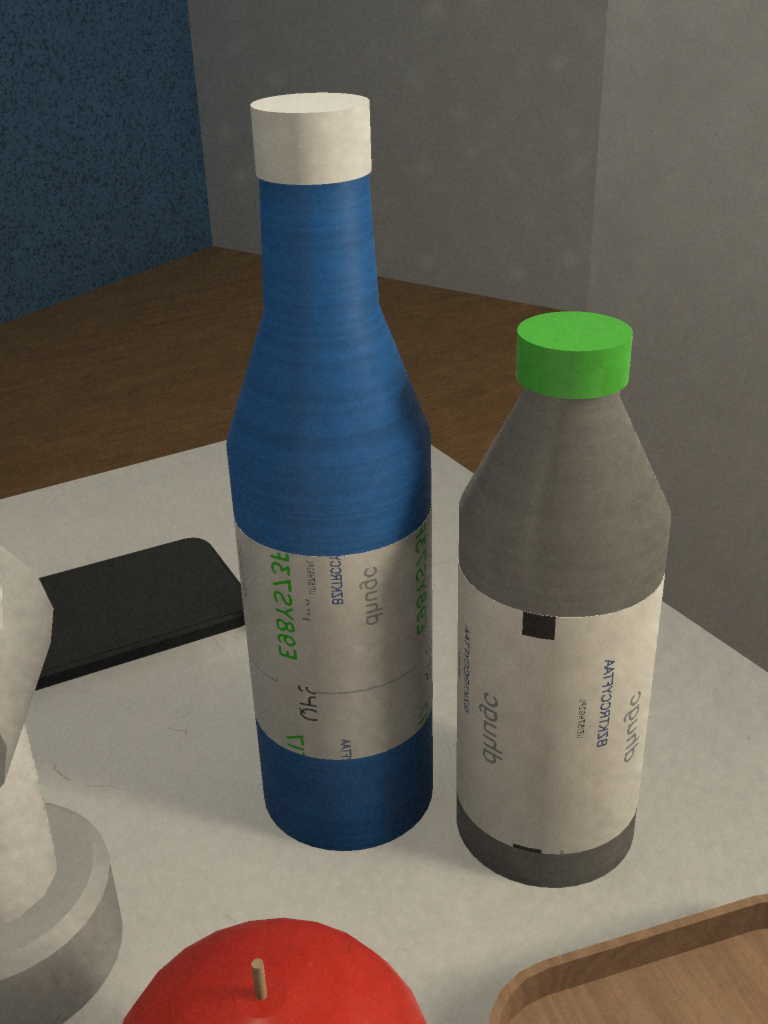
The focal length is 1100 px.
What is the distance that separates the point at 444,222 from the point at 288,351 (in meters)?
3.257

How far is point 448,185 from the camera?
11.032 ft

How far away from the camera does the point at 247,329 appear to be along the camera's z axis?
324.6 centimetres

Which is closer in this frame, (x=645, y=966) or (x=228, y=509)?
(x=645, y=966)

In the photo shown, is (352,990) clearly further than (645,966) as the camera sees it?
No

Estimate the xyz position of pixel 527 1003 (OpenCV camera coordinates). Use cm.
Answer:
(4.0, 13.8, 30.9)

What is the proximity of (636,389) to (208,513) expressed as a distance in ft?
1.060

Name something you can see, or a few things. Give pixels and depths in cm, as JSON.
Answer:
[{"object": "bottle", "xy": [331, 499], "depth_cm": 29.9}]

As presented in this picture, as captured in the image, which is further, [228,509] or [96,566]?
[228,509]

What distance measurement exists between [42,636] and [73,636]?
175 millimetres

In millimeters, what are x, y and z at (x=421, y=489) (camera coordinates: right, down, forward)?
(11, -6, 316)

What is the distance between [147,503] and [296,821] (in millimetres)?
257

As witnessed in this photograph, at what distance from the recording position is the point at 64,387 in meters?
2.897

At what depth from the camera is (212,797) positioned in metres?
0.388

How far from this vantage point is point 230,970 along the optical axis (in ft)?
0.795

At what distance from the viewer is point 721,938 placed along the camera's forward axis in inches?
12.83

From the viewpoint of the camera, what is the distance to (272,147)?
0.889 feet

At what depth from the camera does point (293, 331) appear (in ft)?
0.955
